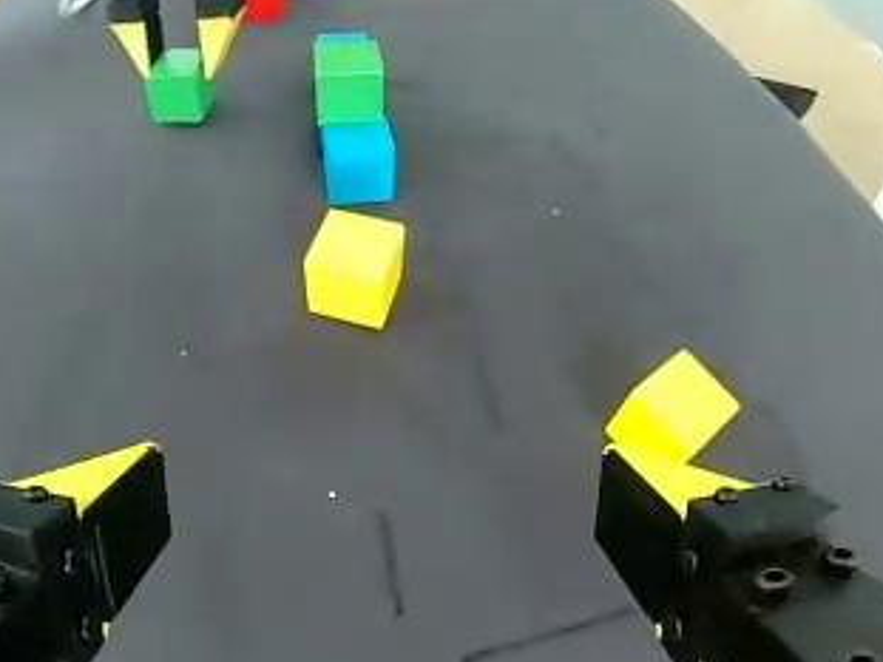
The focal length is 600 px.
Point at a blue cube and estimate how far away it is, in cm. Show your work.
Pixel: (359, 149)
Edges: (323, 167), (397, 160)
Span in the image = √((397 − 323)² + (167 − 160)²) = 74 px
Actual span ≈ 3.3 cm
Depth = focal length × actual span / span in the image = 600 × 3.3 / 74 = 26.8 cm
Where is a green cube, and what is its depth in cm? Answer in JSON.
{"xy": [180, 95], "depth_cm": 30.0}
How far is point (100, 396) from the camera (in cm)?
19.9
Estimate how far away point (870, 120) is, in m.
1.961
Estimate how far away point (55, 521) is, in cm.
6.2
